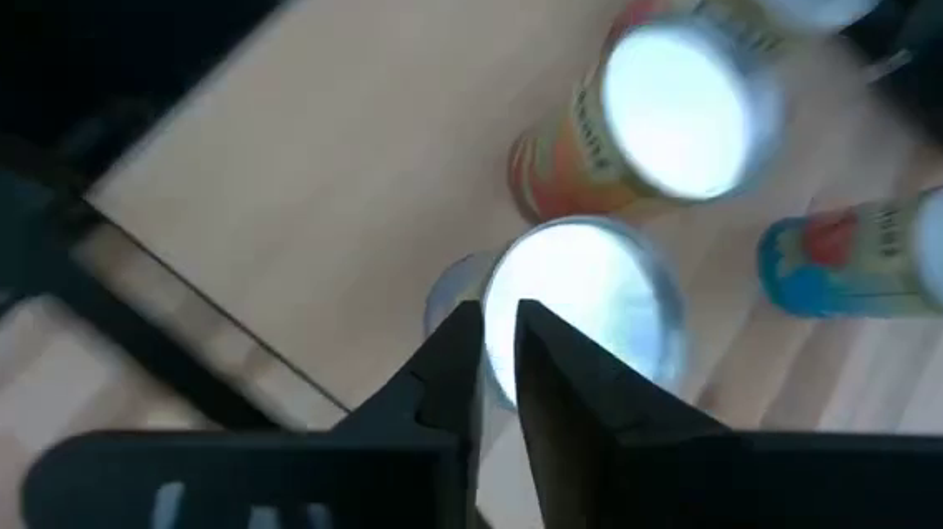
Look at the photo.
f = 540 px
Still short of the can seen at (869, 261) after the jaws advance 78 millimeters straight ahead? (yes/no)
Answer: Yes.
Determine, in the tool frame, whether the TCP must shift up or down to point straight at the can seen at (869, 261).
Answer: Down.
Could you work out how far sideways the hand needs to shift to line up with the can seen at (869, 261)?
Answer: 205 millimeters to the right.
